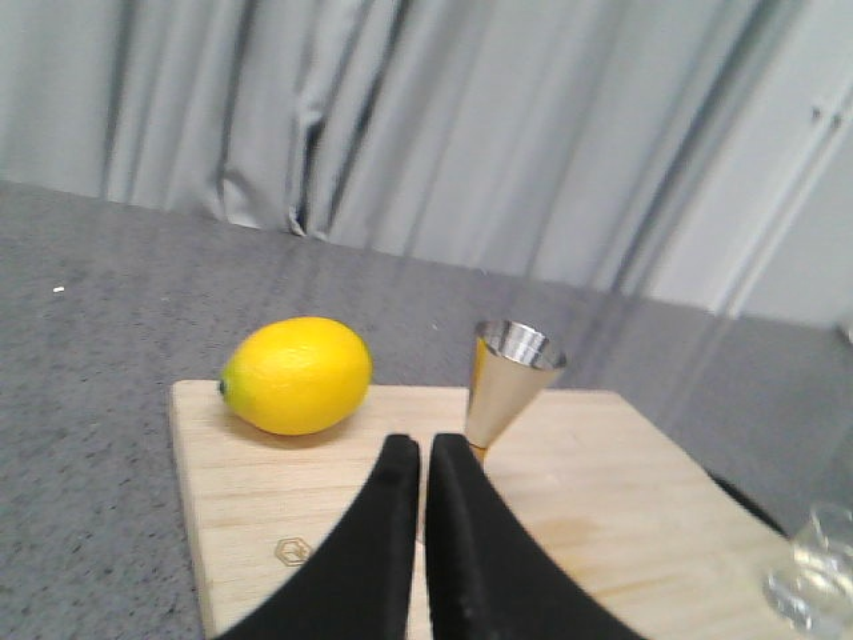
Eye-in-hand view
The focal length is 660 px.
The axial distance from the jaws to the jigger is 17.0cm.
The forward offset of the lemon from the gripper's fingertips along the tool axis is 21.4cm.
